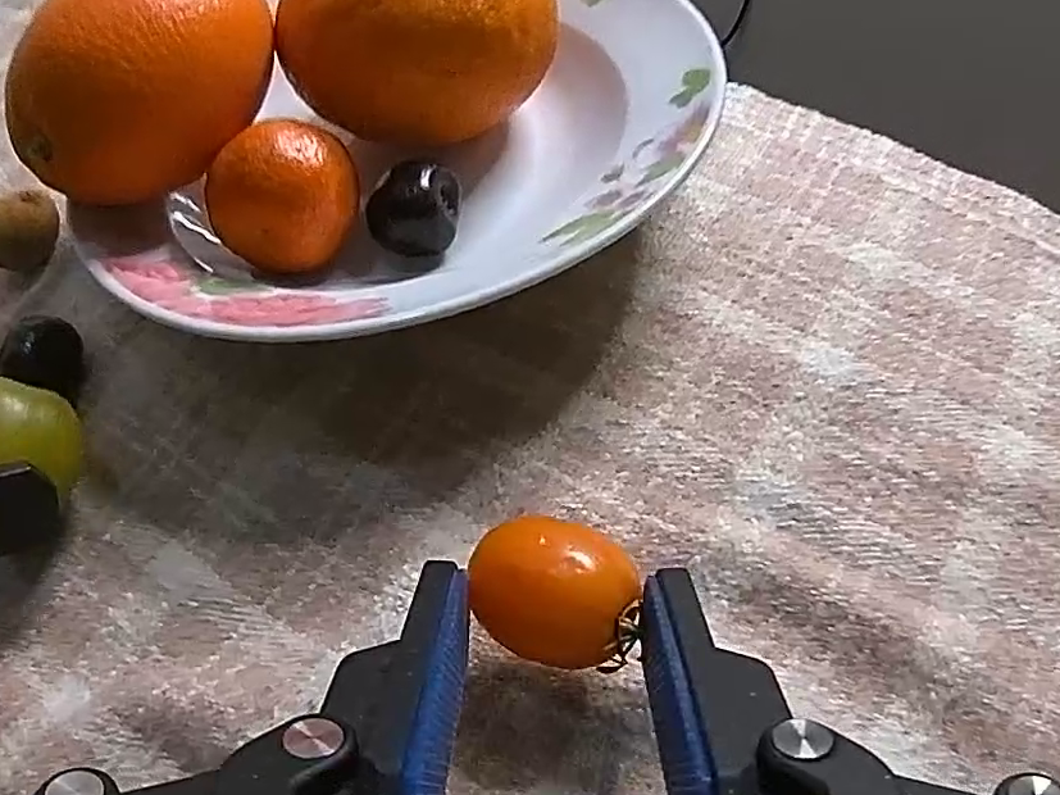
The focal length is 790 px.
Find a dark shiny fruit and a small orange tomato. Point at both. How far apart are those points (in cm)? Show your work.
Dark shiny fruit: at (414, 209), depth ≈ 17.7 cm
Small orange tomato: at (559, 587), depth ≈ 11.9 cm
Gap in the image plane ≈ 7.9 cm
Depth gap = 17.7 - 11.9 = 5.8 cm
Distance = sqrt(gap in the image plane^2 + depth gap^2) = sqrt(7.9^2 + 5.8^2) = 9.8 cm
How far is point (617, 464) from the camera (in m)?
0.160
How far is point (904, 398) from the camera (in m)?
0.164
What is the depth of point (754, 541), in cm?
14.7
